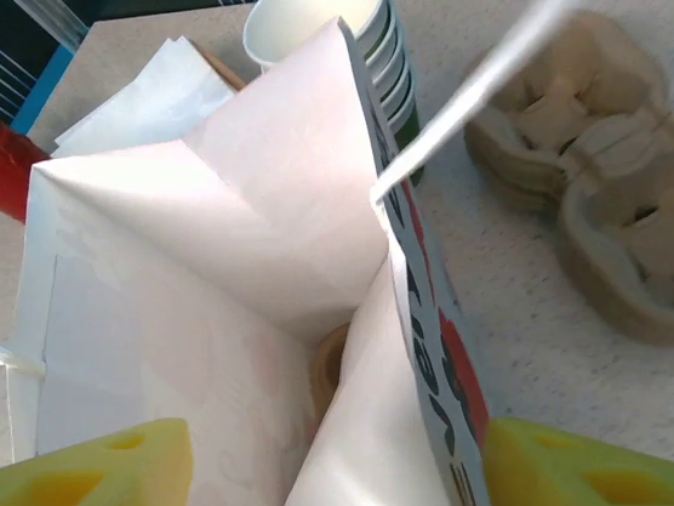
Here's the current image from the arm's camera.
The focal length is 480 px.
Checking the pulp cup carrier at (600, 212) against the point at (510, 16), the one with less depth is the pulp cup carrier at (600, 212).
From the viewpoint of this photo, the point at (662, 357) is 11.6 in away.
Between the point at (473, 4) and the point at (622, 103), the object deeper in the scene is the point at (473, 4).
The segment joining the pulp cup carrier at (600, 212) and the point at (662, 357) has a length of 4.0 in.
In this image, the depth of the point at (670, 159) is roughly 10.4 in.
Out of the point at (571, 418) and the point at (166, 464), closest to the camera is the point at (166, 464).
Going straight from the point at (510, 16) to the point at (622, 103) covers 8.1 in.
